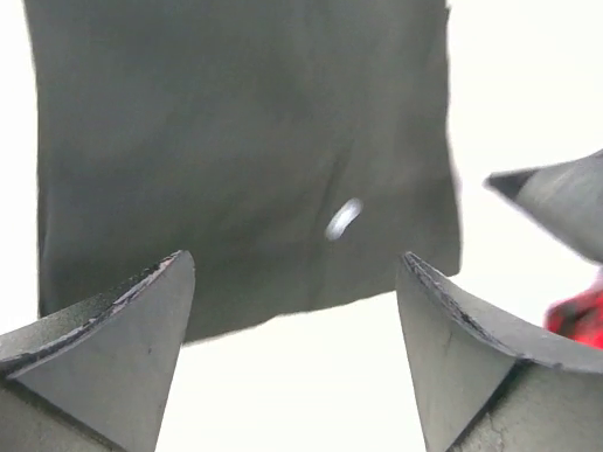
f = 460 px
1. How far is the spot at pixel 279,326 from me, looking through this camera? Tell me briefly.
From the viewpoint of this photo, the spot at pixel 279,326 is 26.9 cm away.
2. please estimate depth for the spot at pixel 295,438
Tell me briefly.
The spot at pixel 295,438 is at a depth of 28.3 cm.
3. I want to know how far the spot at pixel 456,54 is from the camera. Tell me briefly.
The z-distance from the camera to the spot at pixel 456,54 is 33.4 cm.
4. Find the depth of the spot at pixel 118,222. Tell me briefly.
In this image, the depth of the spot at pixel 118,222 is roughly 20.9 cm.
